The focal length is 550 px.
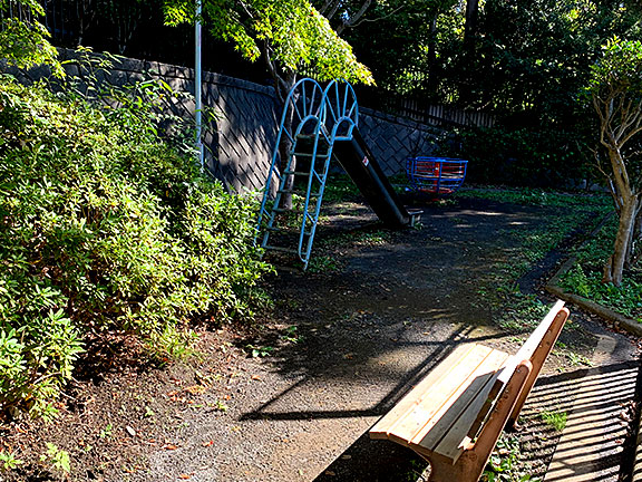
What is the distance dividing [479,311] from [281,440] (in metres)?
2.94

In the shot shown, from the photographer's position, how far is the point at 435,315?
5.35m

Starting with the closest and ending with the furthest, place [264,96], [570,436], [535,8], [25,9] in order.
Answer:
[570,436]
[25,9]
[264,96]
[535,8]

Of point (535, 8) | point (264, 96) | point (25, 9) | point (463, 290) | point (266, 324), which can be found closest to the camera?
point (266, 324)

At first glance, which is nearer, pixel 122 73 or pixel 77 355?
pixel 77 355

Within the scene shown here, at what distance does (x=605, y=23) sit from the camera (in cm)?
1741

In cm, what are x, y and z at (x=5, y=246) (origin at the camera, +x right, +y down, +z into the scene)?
(-171, 3, 302)

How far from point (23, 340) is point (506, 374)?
2430 mm

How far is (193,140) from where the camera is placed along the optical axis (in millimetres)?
5433

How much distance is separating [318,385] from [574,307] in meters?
3.23

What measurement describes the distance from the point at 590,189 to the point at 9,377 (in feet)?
59.4

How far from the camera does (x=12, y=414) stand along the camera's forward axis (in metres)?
2.90

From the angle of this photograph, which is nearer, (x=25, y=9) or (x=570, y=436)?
(x=570, y=436)

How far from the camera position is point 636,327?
495cm

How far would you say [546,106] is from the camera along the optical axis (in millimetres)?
17497

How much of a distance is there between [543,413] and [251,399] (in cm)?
189

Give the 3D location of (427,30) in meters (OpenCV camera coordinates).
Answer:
(3.60, -7.11, 18.59)

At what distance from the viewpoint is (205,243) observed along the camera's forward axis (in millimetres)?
4512

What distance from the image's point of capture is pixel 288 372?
4.08 m

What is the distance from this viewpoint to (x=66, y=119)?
4.04 meters

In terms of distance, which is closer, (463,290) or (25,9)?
(463,290)

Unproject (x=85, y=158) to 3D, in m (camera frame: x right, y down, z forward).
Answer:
(-1.59, -0.55, 3.75)

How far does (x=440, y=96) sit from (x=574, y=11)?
5162 millimetres
